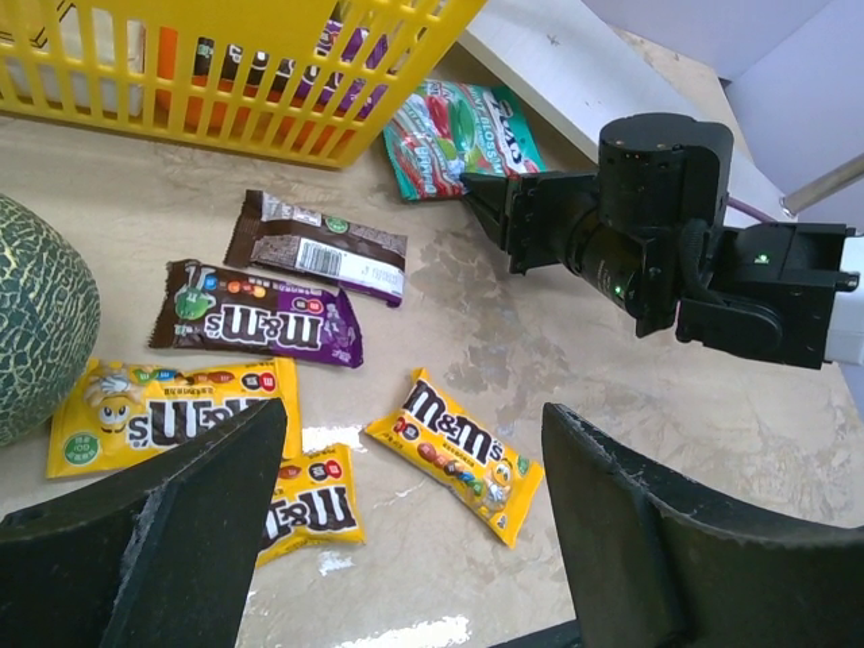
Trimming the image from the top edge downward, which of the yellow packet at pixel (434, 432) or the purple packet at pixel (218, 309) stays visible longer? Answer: The yellow packet
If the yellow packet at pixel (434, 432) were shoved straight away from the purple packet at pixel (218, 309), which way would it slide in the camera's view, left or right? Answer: Right
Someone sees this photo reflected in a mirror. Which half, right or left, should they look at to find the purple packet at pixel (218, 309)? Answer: Right
